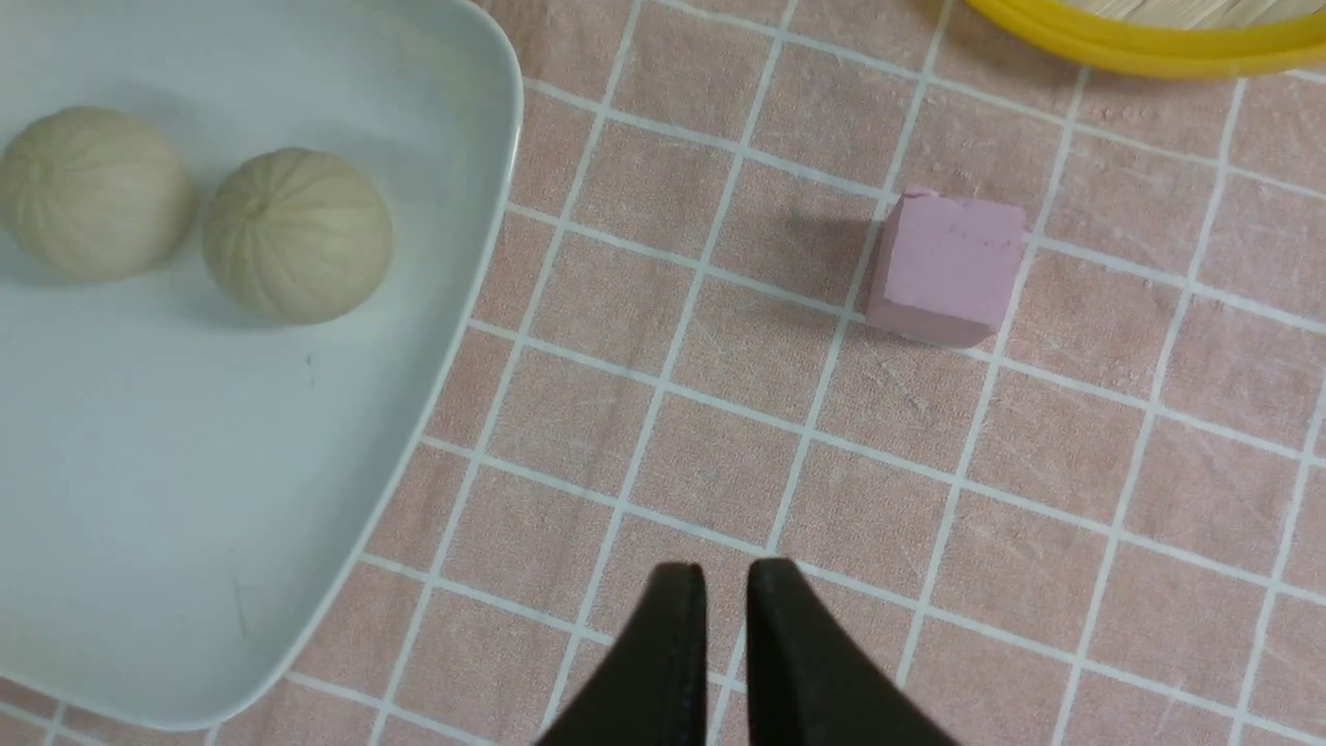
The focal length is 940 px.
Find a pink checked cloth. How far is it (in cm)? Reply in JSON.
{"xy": [1089, 465], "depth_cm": 29.0}
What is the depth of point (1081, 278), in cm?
29.7
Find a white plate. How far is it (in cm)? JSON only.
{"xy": [208, 496], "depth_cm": 29.0}
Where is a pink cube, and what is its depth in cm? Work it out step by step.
Location: (944, 266)
Endpoints: (931, 345), (959, 199)
Span in the image = sqrt((959 - 931)**2 + (345 - 199)**2) = 149 px
Physical span ~ 4.5 cm
Distance from the camera = focal length * physical span / span in the image = 940 * 4.5 / 149 = 28.4 cm
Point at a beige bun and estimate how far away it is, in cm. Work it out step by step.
Location: (94, 192)
Endpoints: (97, 107), (97, 281)
Span in the image = 281 - 107 = 174 px
Physical span ~ 5.1 cm
Distance from the camera = focal length * physical span / span in the image = 940 * 5.1 / 174 = 27.6 cm
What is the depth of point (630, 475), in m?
0.295
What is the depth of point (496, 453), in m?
0.298
